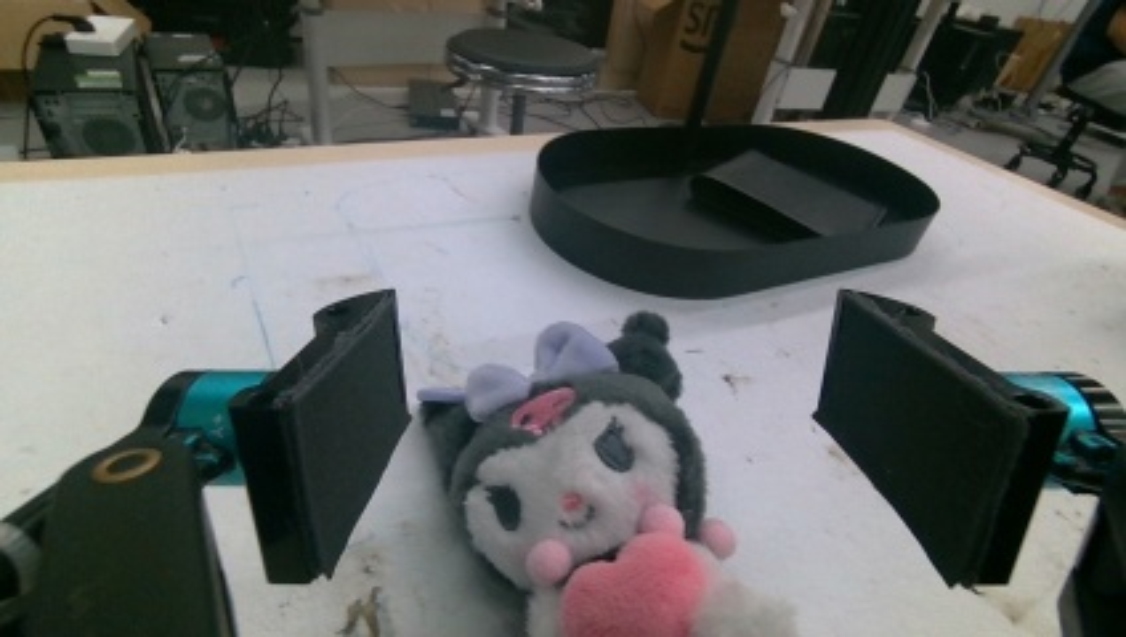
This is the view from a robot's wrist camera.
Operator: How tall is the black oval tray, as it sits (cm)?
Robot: 3.0
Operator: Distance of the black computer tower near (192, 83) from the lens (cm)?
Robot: 129.6
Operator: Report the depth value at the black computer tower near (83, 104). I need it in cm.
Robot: 108.9
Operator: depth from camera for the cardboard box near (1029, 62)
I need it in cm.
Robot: 355.3
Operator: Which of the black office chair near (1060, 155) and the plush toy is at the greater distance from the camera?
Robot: black office chair
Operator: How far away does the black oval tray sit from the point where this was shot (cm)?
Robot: 37.4
